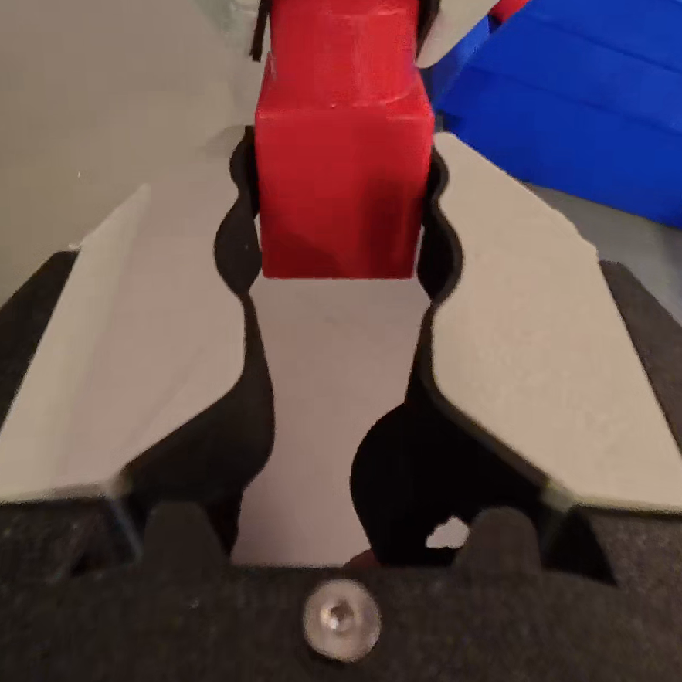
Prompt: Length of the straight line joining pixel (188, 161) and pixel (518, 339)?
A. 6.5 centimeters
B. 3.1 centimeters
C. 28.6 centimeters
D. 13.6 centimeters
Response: A

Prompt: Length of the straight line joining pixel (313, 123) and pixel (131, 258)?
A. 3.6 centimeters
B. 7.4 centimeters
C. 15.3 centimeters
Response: A

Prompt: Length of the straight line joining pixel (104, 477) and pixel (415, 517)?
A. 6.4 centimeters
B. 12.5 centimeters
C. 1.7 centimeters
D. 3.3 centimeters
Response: B

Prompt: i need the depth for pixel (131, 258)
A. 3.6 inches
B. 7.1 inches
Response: A

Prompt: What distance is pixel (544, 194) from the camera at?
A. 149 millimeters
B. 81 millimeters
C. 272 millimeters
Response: C

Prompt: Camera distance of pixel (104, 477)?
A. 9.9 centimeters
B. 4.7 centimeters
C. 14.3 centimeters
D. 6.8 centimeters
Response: D

